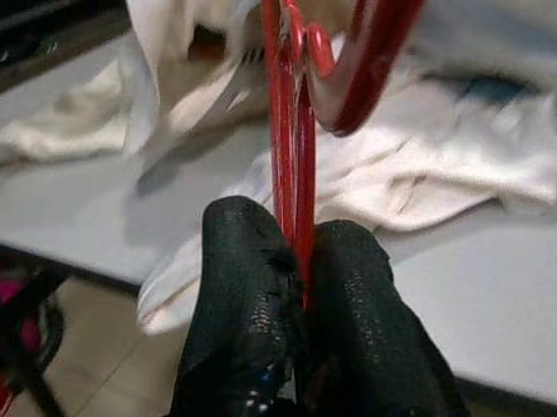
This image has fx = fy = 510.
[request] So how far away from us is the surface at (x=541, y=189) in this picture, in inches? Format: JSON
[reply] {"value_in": 10.9}
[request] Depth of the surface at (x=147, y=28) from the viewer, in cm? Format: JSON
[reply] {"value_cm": 29.0}
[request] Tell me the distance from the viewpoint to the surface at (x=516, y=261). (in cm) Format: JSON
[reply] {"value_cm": 24.9}
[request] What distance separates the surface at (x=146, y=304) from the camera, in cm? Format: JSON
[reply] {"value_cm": 24.2}
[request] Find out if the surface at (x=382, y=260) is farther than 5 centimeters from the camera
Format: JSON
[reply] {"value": true}
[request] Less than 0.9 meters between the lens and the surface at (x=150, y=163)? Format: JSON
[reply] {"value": true}
